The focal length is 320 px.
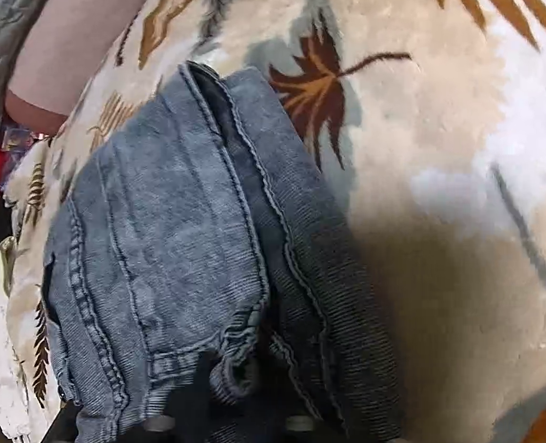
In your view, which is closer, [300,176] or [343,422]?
[343,422]

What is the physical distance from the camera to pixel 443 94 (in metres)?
0.10

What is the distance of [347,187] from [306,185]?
0.056ft

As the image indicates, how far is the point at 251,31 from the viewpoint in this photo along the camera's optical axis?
193 mm

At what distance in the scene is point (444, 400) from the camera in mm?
84

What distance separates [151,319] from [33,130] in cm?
70.2

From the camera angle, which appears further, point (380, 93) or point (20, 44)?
point (20, 44)

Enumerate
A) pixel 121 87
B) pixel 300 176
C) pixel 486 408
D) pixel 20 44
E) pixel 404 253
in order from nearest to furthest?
pixel 486 408 → pixel 404 253 → pixel 300 176 → pixel 121 87 → pixel 20 44

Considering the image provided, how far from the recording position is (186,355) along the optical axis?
12.0cm

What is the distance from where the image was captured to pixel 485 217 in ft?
0.29

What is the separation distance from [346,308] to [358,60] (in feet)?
0.35

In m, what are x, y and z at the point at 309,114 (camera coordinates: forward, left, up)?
(0.150, -0.019, 0.052)

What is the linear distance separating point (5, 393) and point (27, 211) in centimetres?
37.1

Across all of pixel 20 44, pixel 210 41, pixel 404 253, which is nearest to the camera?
pixel 404 253

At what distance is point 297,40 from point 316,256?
126 millimetres

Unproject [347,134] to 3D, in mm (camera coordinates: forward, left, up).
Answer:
(133, -32, 37)

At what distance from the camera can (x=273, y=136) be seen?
0.14m

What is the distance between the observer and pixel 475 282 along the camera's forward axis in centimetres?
8.9

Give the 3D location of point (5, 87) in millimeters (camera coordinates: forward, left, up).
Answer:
(472, 541, 322)

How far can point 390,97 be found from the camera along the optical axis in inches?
4.72

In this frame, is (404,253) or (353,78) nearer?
(404,253)

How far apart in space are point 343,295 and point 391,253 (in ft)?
0.08

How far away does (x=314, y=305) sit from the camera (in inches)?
4.32
